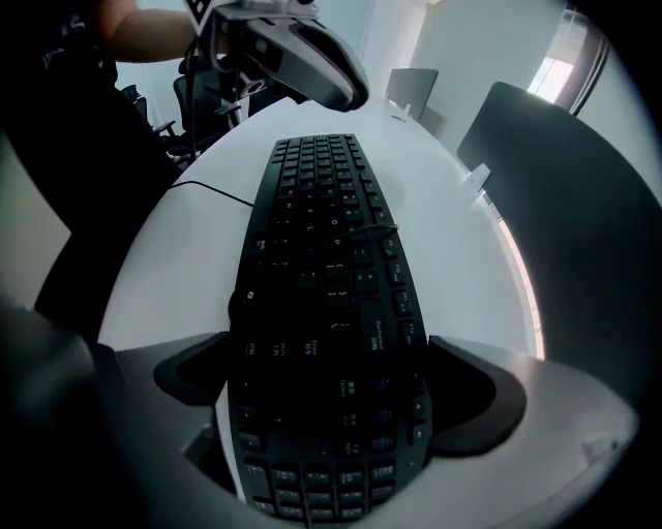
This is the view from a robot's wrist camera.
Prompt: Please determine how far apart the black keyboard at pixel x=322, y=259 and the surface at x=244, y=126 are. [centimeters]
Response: 44.0

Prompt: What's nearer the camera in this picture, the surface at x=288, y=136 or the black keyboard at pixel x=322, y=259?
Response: black keyboard at pixel x=322, y=259

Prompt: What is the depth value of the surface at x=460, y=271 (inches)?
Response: 5.8

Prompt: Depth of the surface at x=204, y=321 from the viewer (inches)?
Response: 3.9

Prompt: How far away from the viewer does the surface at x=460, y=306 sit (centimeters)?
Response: 12.8

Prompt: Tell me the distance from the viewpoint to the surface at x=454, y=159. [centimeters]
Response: 32.6

